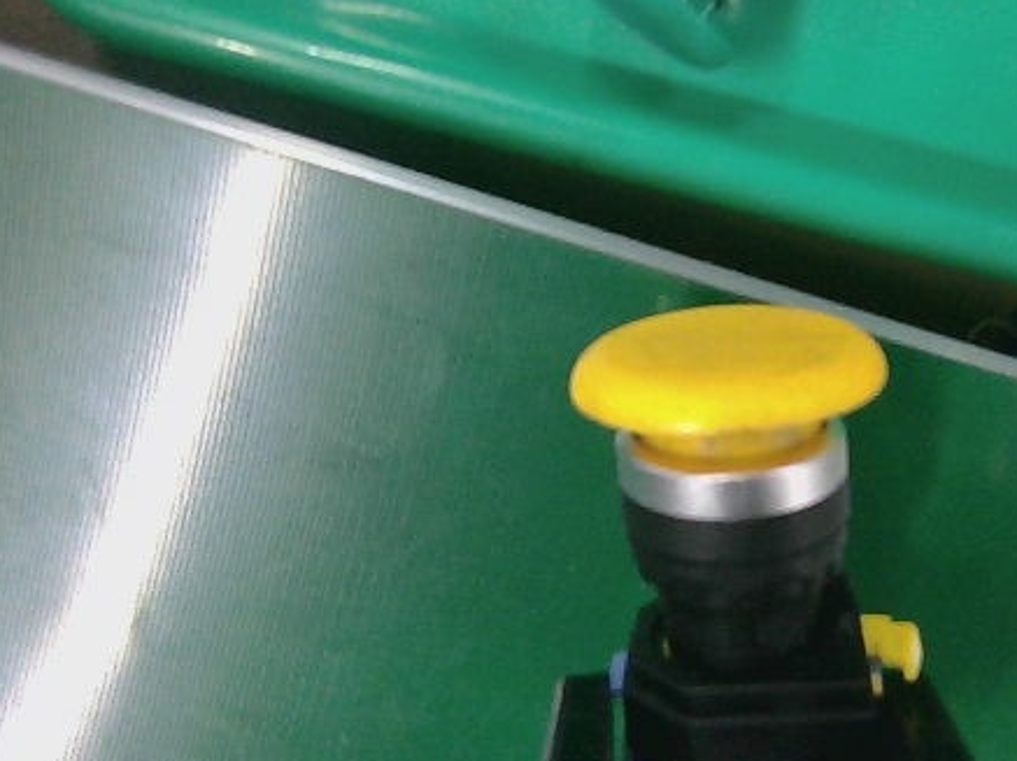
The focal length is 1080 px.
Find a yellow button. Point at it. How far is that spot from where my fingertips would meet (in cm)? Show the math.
Where the fingertips would meet: at (742, 738), depth ≈ 16.0 cm
Yellow button: at (743, 382), depth ≈ 13.2 cm
Forward = object depth - fingertip depth = 13.2 - 16.0 = -2.8 cm
Right of the fingertips ≈ -0.2 cm
Down from the fingertips ≈ -5.4 cm
Straight-line distance = sqrt(forward^2 + right^2 + down^2) = sqrt((-2.8)^2 + (-0.2)^2 + (-5.4)^2) = 6.1 cm
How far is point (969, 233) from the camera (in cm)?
20.2
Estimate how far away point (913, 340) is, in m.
0.163
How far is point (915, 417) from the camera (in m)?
0.163
